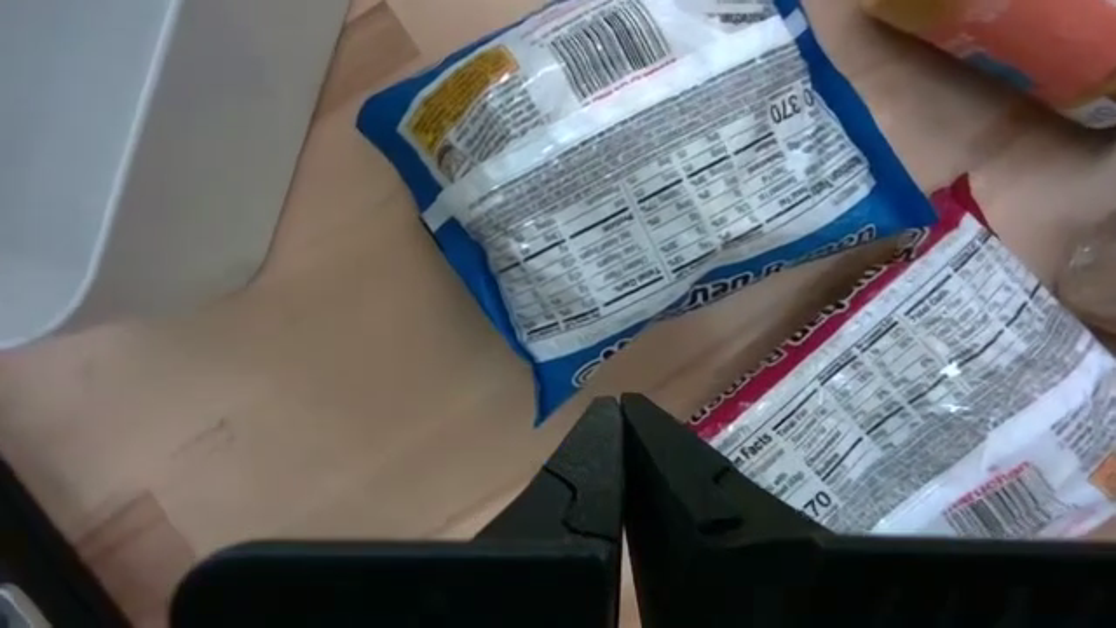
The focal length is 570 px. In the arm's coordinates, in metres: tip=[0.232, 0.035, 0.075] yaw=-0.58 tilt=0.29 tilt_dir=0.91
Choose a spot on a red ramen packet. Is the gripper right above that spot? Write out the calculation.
Red ramen packet: at (919, 421)
Going straight down, the gripper lands at: (592, 368)
Error right in the image ≈ 0.100 m
Error up in the image ≈ -0.016 m
Image right, in the arm's axes = (cos(yaw), sin(yaw)) = (cos(-0.58), sin(-0.58)) = (0.836, -0.548)
Image up, in the arm's axes = (-sin(yaw), cos(yaw)) = (0.548, 0.836)
Move = error right × image right + error up × image up = 0.100 × (0.836, -0.548) + (-0.016) × (0.548, 0.836) = (0.075, -0.068) m
Goal = tip + move = (0.232, 0.035) + (0.075, -0.068) = (0.307, -0.033) m
Distance to move = √(0.075² + (-0.068)²) = 0.101 m
Lined up (within 0.02 m)? 0.101 ≥ 0.02, so no
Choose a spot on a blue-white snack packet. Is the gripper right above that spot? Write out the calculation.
Blue-white snack packet: at (640, 156)
Going straight down, the gripper lands at: (592, 368)
Error right in the image ≈ 0.013 m
Error up in the image ≈ 0.062 m
Image right, in the arm's axes = (cos(yaw), sin(yaw)) = (cos(-0.58), sin(-0.58)) = (0.836, -0.548)
Image up, in the arm's axes = (-sin(yaw), cos(yaw)) = (0.548, 0.836)
Move = error right × image right + error up × image up = 0.013 × (0.836, -0.548) + 0.062 × (0.548, 0.836) = (0.045, 0.045) m
Goal = tip + move = (0.232, 0.035) + (0.045, 0.045) = (0.277, 0.080) m
Distance to move = √(0.045² + 0.045²) = 0.064 m
Lined up (within 0.02 m)? 0.064 ≥ 0.02, so no
